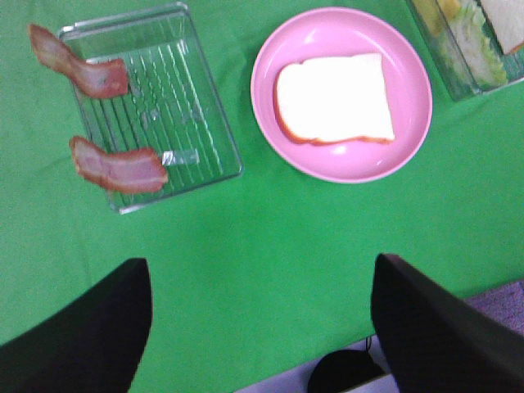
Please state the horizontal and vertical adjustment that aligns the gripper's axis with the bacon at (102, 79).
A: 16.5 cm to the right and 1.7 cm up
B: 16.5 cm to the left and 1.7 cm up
B
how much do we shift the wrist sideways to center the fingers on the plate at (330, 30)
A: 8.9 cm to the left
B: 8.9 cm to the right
B
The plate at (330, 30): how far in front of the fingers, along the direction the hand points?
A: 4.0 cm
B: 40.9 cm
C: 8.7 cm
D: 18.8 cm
B
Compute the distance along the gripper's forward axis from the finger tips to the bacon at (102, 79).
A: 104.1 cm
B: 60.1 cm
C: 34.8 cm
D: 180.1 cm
C
